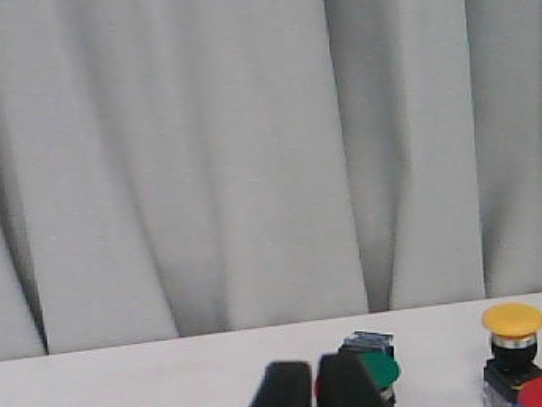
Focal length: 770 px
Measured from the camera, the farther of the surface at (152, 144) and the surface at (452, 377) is the surface at (152, 144).
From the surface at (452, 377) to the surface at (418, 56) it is 24.5 centimeters.
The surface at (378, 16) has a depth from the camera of 59.2 centimeters.
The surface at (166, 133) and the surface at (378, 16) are 19.7 centimeters apart.
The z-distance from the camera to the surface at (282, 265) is 67.0 centimeters.
